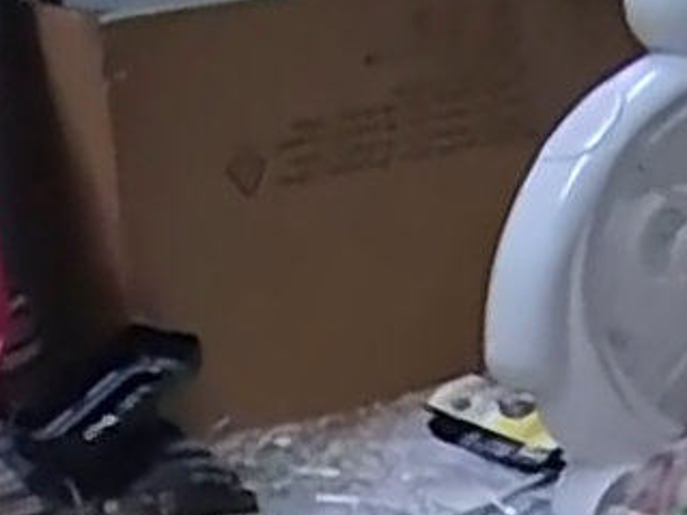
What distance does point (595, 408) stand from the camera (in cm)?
74.2

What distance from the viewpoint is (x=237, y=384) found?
93.2cm

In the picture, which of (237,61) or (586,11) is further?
(586,11)

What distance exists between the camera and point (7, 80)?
2.705 feet

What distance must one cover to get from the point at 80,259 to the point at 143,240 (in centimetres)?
3.9

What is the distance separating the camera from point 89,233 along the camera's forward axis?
870mm

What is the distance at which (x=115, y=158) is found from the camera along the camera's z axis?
0.840 m

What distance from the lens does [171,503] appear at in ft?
2.274

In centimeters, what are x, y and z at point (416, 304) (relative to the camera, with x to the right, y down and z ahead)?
(4.6, 3.0, 95.2)

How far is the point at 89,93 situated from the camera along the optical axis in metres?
0.819

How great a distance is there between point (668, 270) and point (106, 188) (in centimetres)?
31.7

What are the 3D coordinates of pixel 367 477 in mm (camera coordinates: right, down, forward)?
(13, 120, 836)

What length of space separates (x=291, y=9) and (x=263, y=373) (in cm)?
23.0

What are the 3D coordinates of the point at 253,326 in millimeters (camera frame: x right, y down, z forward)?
(-55, 42, 918)

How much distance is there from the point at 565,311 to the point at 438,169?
206mm

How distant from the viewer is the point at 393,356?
955 mm

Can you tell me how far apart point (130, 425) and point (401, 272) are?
26.0 cm

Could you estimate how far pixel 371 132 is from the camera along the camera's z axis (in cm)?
90.6

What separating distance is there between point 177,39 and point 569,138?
0.233 metres
